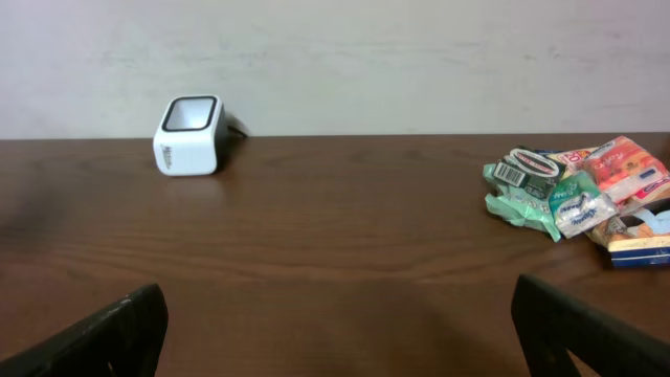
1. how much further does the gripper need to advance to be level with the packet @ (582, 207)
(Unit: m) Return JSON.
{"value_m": 0.241}
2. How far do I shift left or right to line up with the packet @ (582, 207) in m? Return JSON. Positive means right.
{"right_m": 0.260}
